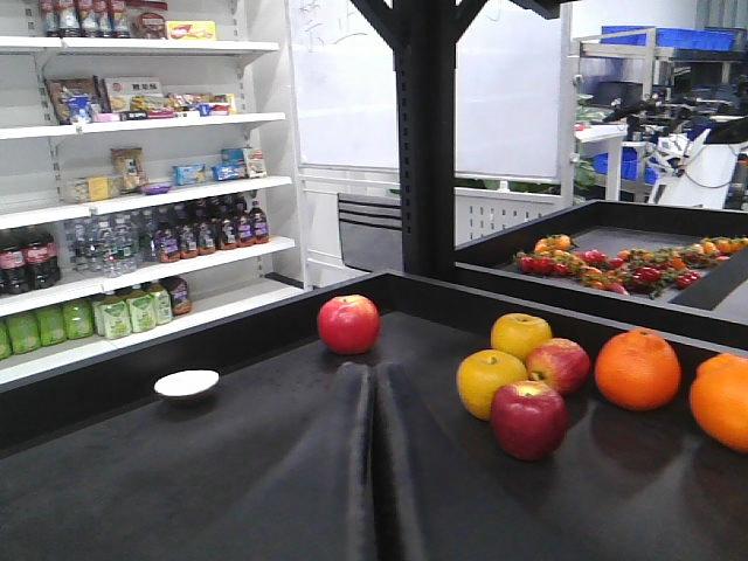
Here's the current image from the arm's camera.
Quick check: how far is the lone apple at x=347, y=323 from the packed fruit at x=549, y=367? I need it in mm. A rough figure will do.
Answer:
290
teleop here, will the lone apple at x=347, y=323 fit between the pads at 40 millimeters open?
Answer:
no
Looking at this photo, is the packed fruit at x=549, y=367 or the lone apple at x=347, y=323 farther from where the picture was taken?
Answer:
lone apple
